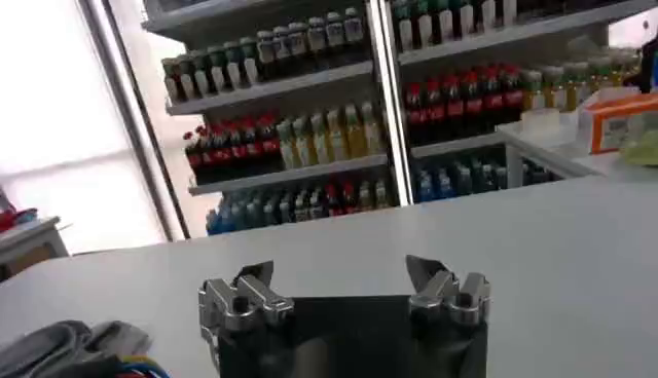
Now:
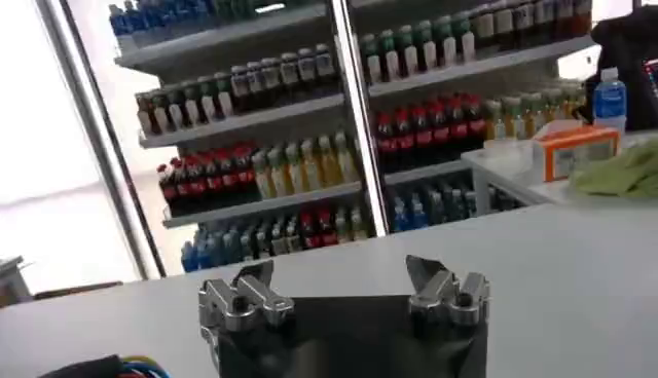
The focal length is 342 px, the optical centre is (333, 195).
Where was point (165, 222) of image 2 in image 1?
[190, 189]
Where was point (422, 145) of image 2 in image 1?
[453, 117]
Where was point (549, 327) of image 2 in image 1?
[599, 299]
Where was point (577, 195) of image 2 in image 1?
[628, 168]
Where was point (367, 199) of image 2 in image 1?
[392, 172]
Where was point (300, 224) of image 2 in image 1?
[323, 195]
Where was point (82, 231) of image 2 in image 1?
[113, 197]
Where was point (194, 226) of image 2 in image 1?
[219, 194]
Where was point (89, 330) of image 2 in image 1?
[120, 284]
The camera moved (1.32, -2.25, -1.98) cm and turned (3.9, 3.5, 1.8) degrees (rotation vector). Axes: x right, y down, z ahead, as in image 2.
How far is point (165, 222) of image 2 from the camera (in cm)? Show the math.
In image 1: (190, 189)
Lens distortion: small
With the camera's turn undone = (190, 189) rotated by (-3.9, -3.5, -1.8) degrees = (165, 217)
Parallax in y = 217 - 222 = -5 px, too small to triangulate
Estimated depth ≈ 150.3 cm
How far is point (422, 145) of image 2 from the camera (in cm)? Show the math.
In image 1: (453, 117)
Lens distortion: small
With the camera's turn undone = (453, 117) rotated by (-3.9, -3.5, -1.8) degrees = (427, 139)
Parallax in y = 139 - 145 = -6 px, too small to triangulate
Estimated depth ≈ 137.1 cm
